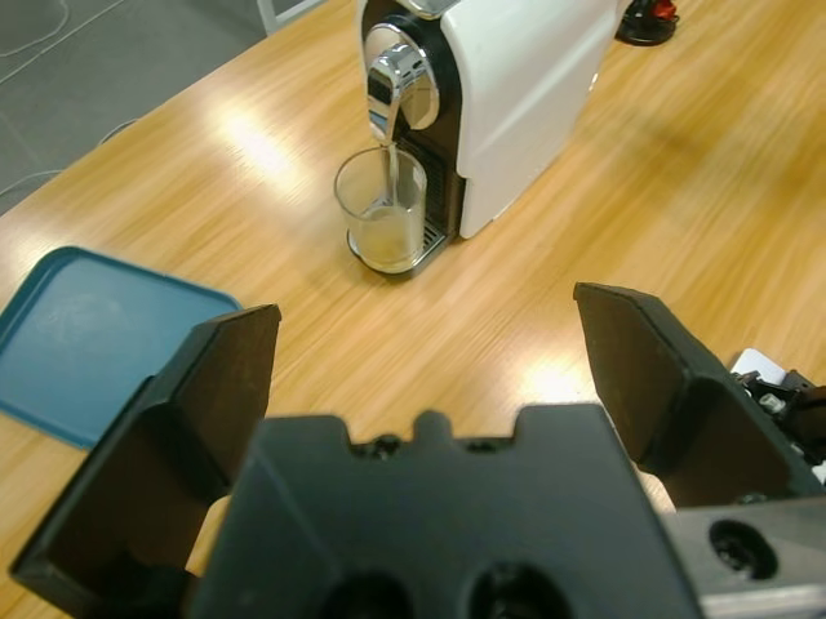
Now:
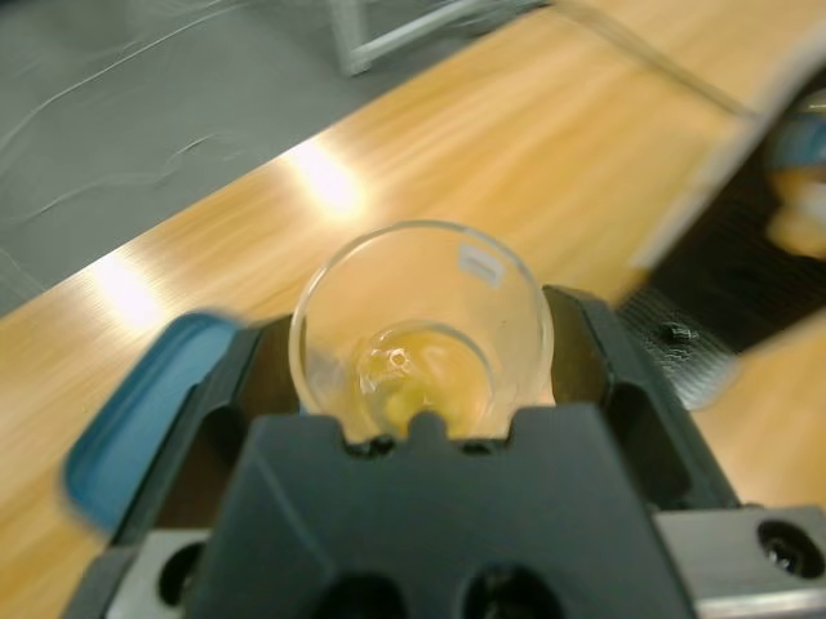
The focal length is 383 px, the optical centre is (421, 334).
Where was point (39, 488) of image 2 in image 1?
out of view
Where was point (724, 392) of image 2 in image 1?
[443, 266]
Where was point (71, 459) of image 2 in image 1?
out of view
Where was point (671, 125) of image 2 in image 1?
hidden
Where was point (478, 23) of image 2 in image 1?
out of view
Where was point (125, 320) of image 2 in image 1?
[9, 265]
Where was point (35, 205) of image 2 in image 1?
out of view
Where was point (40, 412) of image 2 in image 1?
out of view
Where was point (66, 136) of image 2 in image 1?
out of view
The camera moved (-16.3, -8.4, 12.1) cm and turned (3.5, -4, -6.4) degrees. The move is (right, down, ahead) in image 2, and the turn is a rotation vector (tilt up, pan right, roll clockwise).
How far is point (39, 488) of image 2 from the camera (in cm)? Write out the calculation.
Same point in image 1: out of view, so can't triangulate
Depth ≈ 25.7 cm
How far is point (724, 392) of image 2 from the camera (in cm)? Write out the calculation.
Same point in image 1: (443, 266)
Lens distortion: small
Corrected for the turn = (443, 266) rotated by (-3.5, 4, 6.4) degrees = (476, 294)
Disparity in x = 476 - 724 = -248 px
Pixels from centre = 476 - 421 = 55 px
Depth = (focal length · move right - pixels from centre · move ahead) / disparity = (383 · (-16.3) - 55 · 12.1) / (-248) = (-6242.9 - 665.5) / (-248) = -6908.4 / (-248) = 27.9 cm
